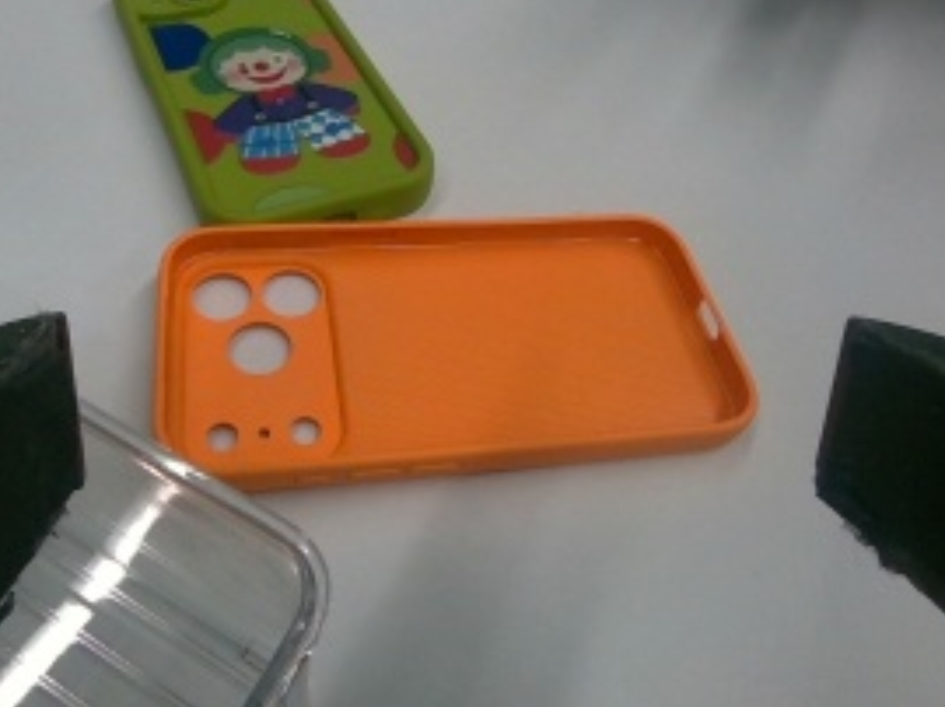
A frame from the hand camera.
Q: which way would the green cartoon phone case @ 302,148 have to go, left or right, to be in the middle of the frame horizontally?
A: right
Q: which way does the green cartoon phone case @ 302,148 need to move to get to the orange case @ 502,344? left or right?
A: right
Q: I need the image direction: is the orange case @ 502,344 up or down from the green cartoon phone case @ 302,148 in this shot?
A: down
